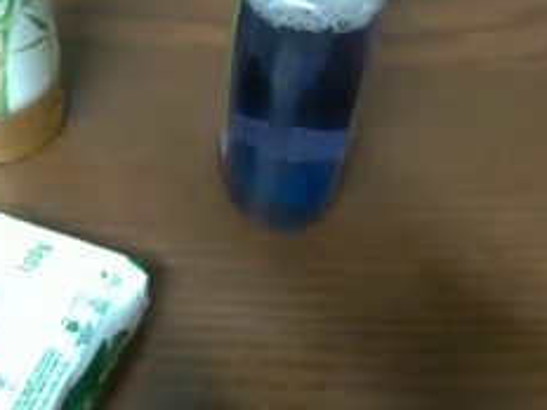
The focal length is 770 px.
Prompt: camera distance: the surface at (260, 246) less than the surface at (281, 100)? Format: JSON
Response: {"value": false}

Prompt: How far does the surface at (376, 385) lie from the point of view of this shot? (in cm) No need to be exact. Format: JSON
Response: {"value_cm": 23}

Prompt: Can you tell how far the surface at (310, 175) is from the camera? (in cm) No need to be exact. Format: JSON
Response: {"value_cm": 24}

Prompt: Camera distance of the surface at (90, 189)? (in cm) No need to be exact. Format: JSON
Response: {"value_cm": 26}

